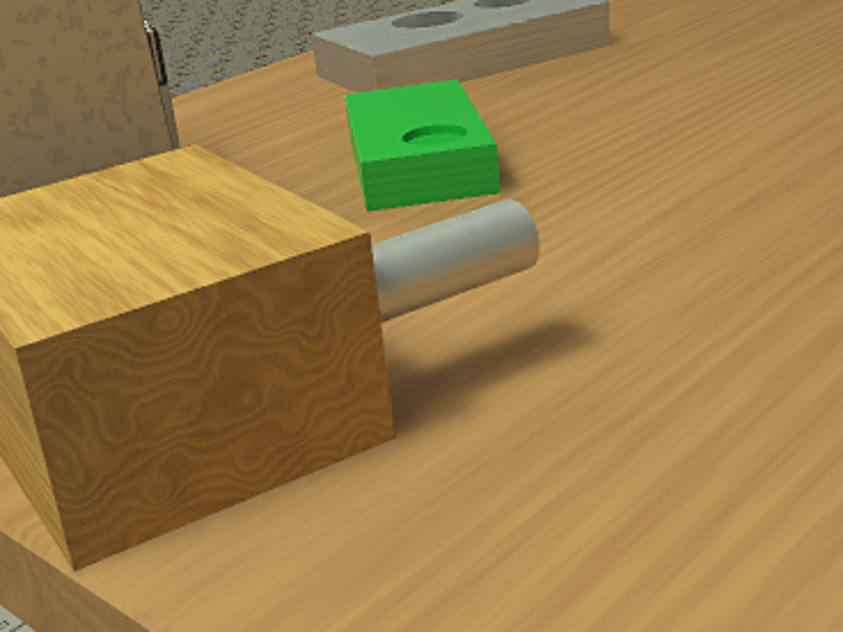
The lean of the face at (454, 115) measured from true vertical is 88 degrees.
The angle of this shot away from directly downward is 64 degrees.
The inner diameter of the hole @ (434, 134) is 2.3 centimetres.
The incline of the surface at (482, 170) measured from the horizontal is 90 degrees.
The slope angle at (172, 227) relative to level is 0 degrees.
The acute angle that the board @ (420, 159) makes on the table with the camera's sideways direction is 83 degrees.
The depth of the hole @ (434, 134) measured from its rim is 0.3 centimetres.
